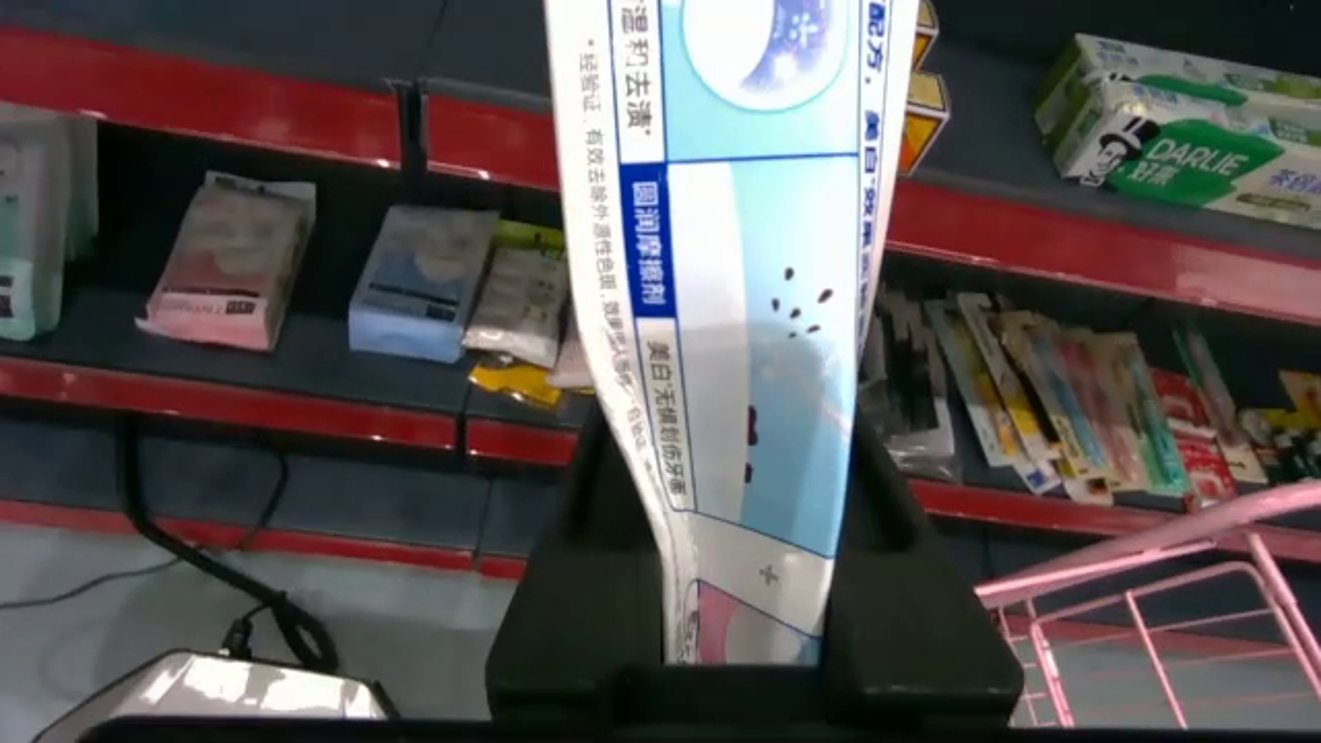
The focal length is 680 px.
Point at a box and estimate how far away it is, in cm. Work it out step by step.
Position in the image: (929, 102)
Edge pixels: (921, 160), (934, 74)
Size in pixels = sqrt((934 - 921)**2 + (160 - 74)**2) = 87 px
Physical size ~ 4.6 cm
Depth = focal length * physical size / size in pixels = 680 * 4.6 / 87 = 36.0 cm
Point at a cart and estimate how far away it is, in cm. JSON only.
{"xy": [1130, 667], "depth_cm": 125.2}
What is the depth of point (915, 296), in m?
0.885
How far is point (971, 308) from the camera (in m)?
0.890
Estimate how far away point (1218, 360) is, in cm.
95.4
